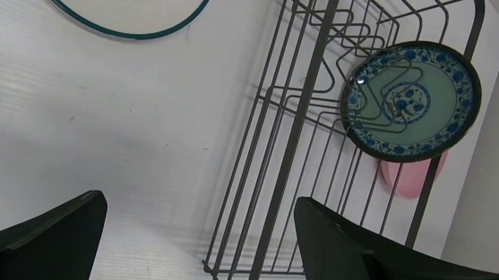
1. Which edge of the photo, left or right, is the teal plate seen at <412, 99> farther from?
Left.
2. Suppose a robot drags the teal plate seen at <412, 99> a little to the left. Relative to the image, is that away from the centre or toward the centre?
Toward the centre.
